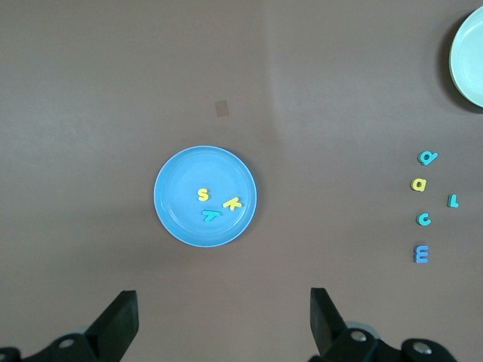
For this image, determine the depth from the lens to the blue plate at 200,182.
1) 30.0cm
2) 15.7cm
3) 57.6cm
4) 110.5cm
3)
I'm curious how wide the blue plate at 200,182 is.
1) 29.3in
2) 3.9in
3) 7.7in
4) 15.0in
3)
